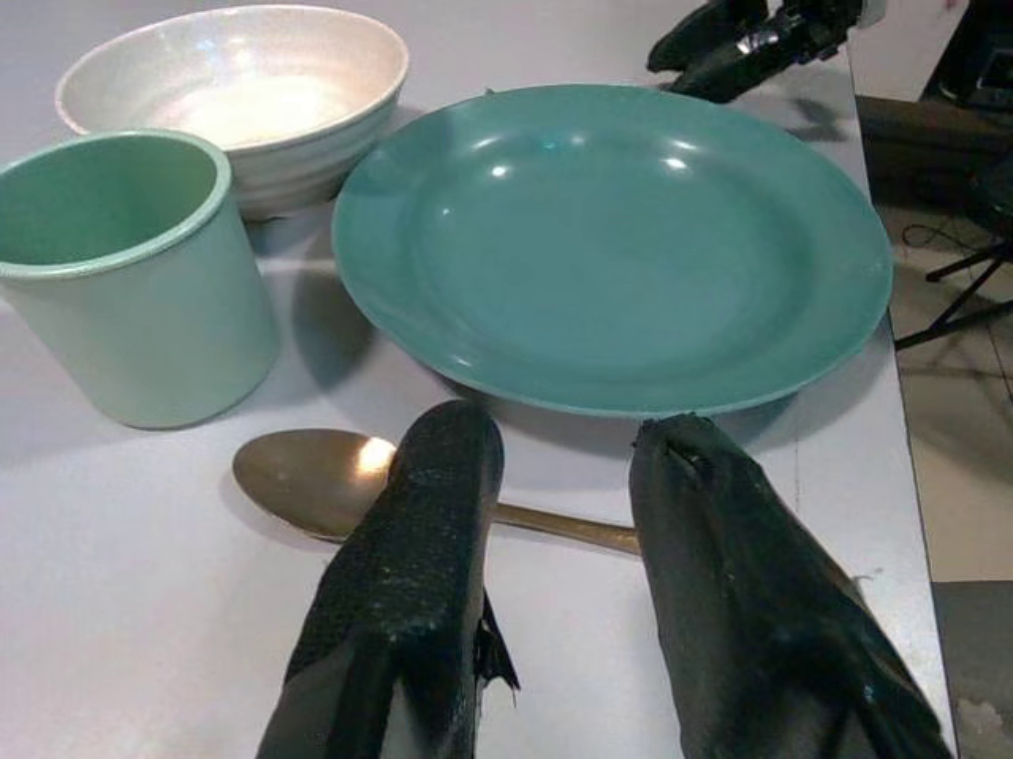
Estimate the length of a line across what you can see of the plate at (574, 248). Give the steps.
Physical size ≈ 22.7 cm
Edges: (332, 237), (890, 264)
Apparent size = √((890 − 332)² + (264 − 237)²) = 559 px
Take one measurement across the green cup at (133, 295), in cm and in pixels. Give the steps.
Physical size ≈ 10.9 cm
Edges: (88, 138), (172, 426)
Apparent size = √((172 − 88)² + (426 − 138)²) = 300 px
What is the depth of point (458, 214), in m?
0.316
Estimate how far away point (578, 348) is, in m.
0.262
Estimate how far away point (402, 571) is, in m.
0.062
